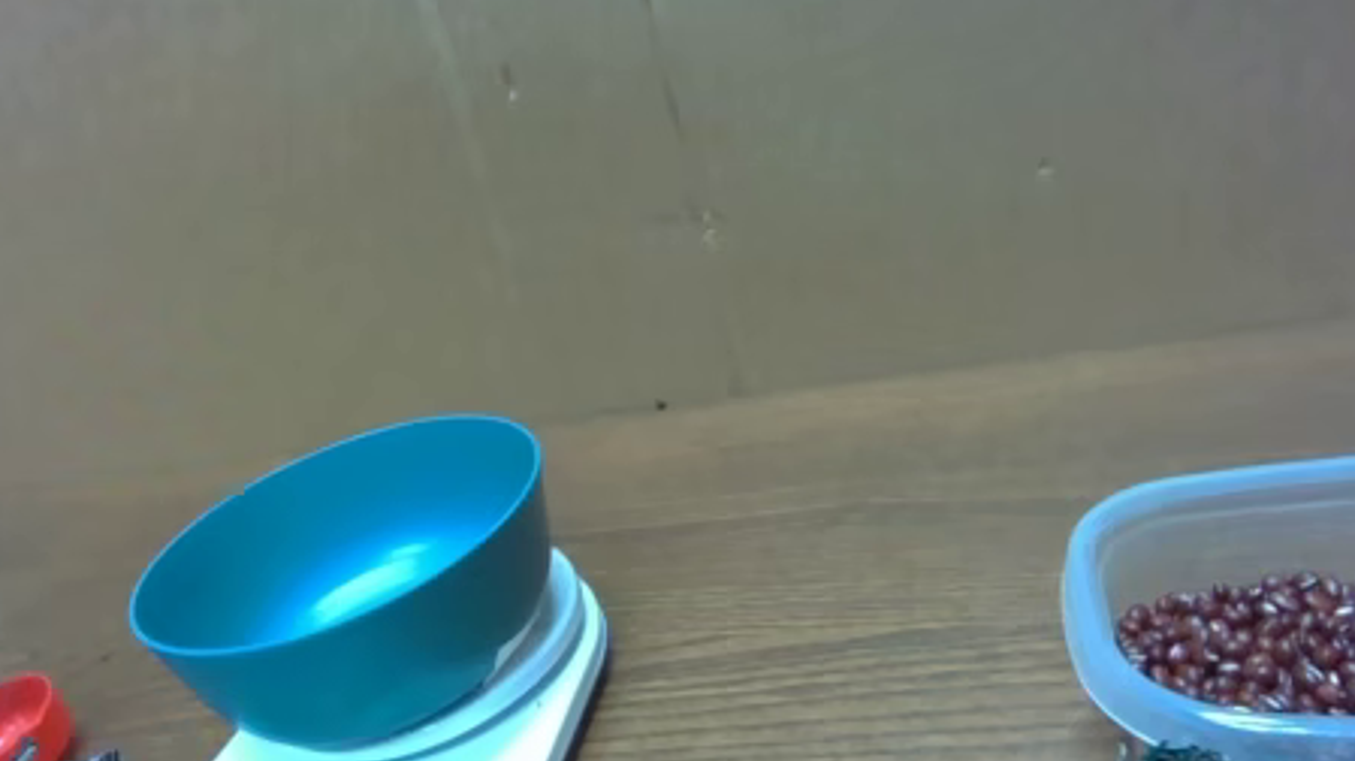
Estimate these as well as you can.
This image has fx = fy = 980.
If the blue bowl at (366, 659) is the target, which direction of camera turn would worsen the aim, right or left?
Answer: right
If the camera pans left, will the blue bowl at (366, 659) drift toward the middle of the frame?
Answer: yes
